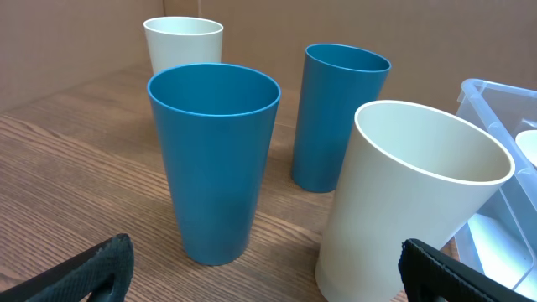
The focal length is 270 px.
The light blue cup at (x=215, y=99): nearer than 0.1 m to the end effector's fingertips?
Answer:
Nope
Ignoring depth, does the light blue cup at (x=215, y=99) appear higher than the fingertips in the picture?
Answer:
Yep
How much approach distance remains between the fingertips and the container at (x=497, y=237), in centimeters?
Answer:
17.4 cm
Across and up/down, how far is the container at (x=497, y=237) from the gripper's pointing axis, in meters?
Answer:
Right: 0.272 m; down: 0.161 m
